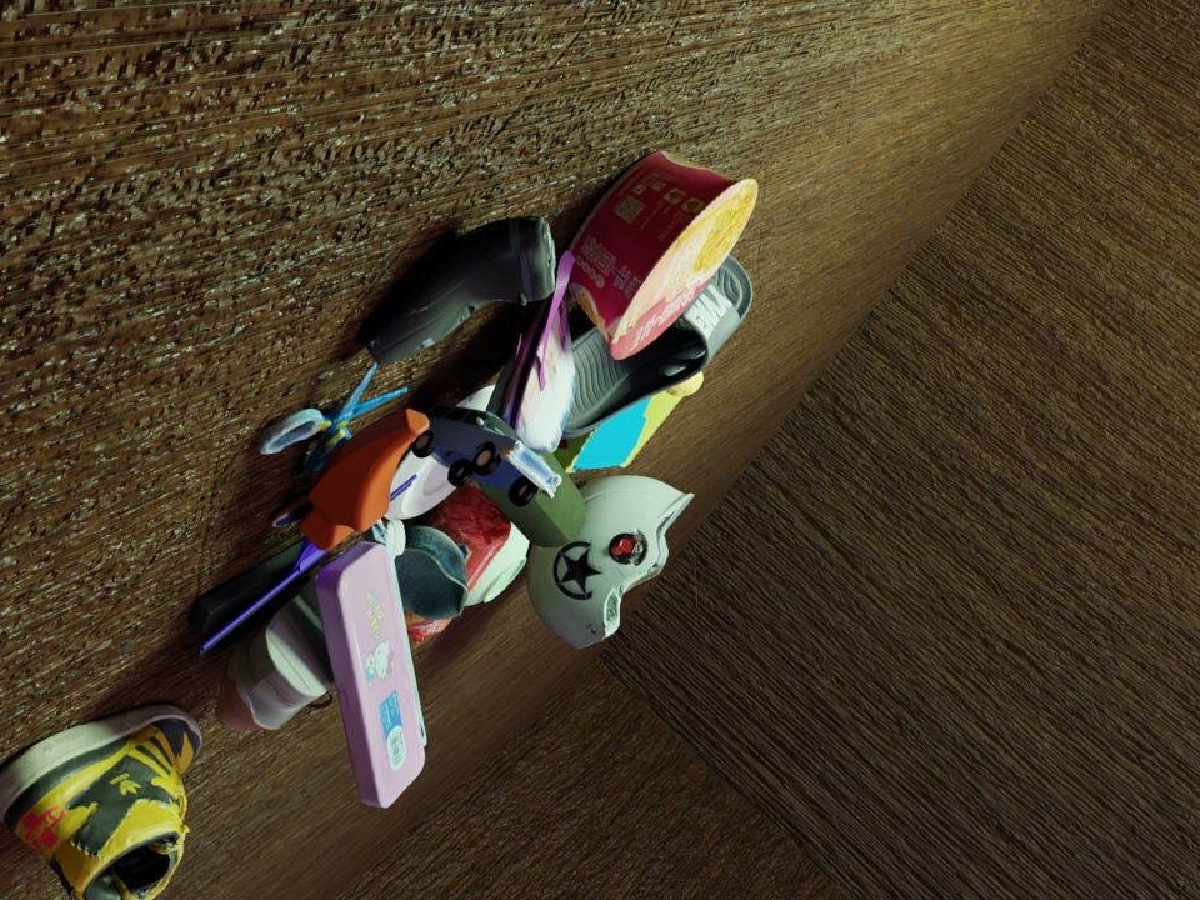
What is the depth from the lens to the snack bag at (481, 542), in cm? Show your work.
Opposite edges: (497, 506), (408, 635)
Real size parallel to the image plane: about 15.8 cm
Size in pixels = sqrt((497 - 408)^2 + (635 - 506)^2) = 157 px
Focal length: about 1150 px
Distance = focal length * real size / size in pixels = 1150 * 15.8 / 157 = 115.7 cm
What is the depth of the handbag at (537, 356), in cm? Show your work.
Opposite edges: (574, 258), (514, 430)
Real size parallel to the image plane: about 14.4 cm
Size in pixels = sqrt((574 - 514)^2 + (430 - 258)^2) = 182 px
Distance = focal length * real size / size in pixels = 1150 * 14.4 / 182 = 91.0 cm
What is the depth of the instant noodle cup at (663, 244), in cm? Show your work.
Opposite edges: (749, 179), (614, 359)
Real size parallel to the image plane: about 18.5 cm
Size in pixels = sqrt((749 - 614)^2 + (359 - 179)^2) = 225 px
Distance = focal length * real size / size in pixels = 1150 * 18.5 / 225 = 94.6 cm
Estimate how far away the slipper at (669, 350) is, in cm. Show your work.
Opposite edges: (736, 258), (565, 439)
Real size parallel to the image plane: about 22.7 cm
Size in pixels = sqrt((736 - 565)^2 + (439 - 258)^2) = 249 px
Distance = focal length * real size / size in pixels = 1150 * 22.7 / 249 = 104.8 cm
